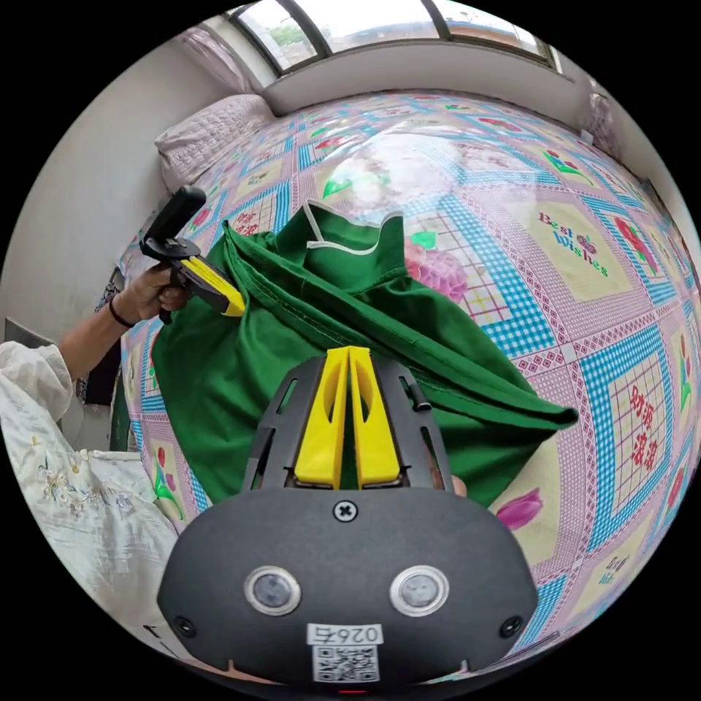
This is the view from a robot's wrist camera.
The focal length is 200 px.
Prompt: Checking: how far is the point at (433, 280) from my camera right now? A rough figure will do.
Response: 9 in

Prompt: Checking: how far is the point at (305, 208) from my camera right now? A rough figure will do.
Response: 10 in

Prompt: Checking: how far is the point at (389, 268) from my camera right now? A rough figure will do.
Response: 8 in

